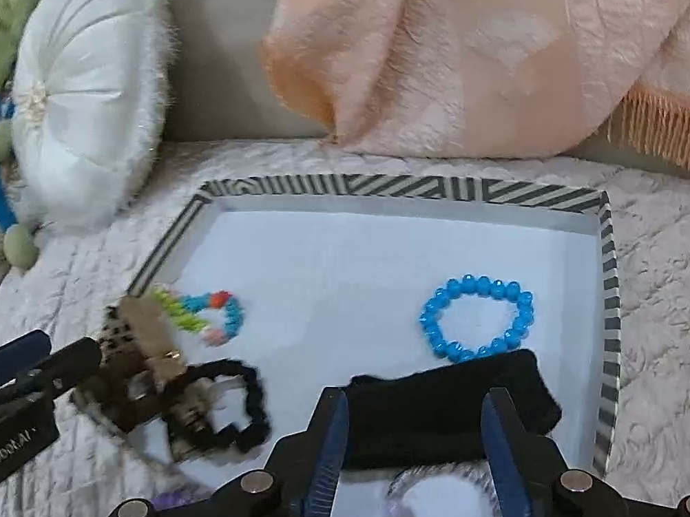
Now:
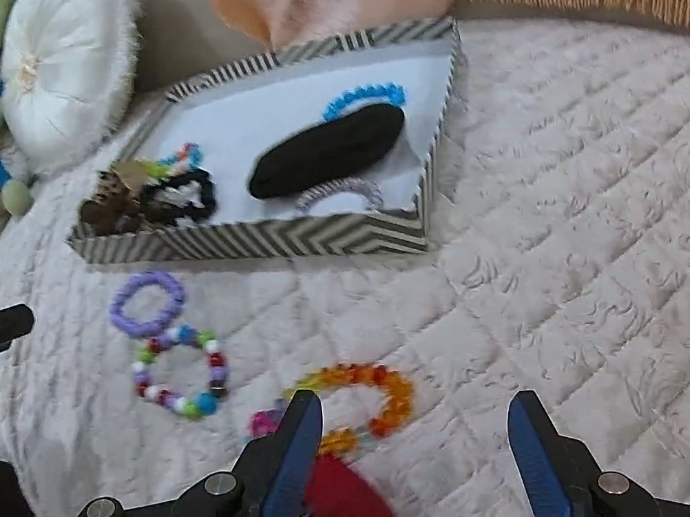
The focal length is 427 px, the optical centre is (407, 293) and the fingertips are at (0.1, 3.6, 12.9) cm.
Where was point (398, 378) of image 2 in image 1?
out of view
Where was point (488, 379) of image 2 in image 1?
out of view
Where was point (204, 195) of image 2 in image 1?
[251, 407]
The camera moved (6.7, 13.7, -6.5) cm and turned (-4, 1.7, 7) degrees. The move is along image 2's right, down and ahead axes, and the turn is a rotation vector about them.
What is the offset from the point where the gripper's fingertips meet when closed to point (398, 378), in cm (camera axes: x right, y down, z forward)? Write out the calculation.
In image 1: out of view, so can't triangulate
Depth ≈ 18.9 cm
Right of the camera = (x - centre x) · depth / focal length = (398 - 407) · 18.9 / 427 = -0.4 cm
Down from the camera = (y - centre y) · depth / focal length = (378 - 293) · 18.9 / 427 = 3.8 cm
Offset = (right, down, depth) - fingertips = (-0.4, 3.8, 18.9) - (0.1, 3.6, 12.9) = (-0.5, 0.2, 6.0) cm
Is that point where the fingertips would close? no
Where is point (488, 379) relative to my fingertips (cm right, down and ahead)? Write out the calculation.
In image 1: out of view, so can't triangulate
Depth ≈ 18.1 cm
Right of the camera ≈ 3.5 cm
Down from the camera ≈ 3.8 cm
Offset = (right, down, depth) - fingertips = (3.5, 3.8, 18.1) - (0.1, 3.6, 12.9) = (3.4, 0.2, 5.2) cm
Is that point where the fingertips would close? no
